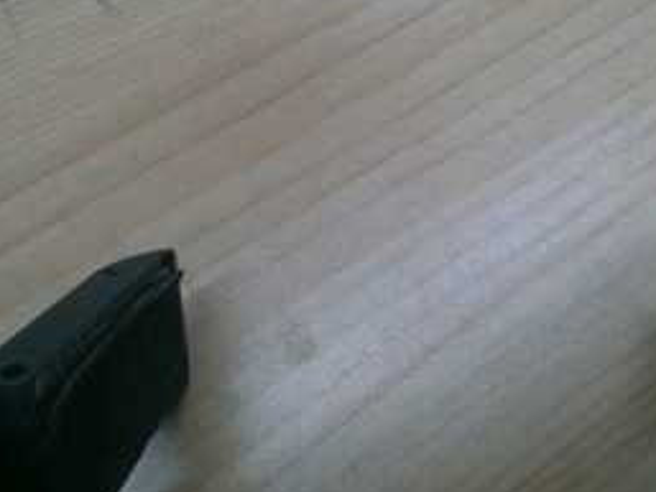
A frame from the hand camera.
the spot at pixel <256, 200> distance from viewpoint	5.0in
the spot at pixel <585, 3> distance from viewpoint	5.3in
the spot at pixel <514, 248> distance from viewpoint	4.6in
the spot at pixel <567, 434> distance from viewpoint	4.1in
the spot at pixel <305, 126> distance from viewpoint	5.2in
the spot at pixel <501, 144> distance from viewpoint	5.0in
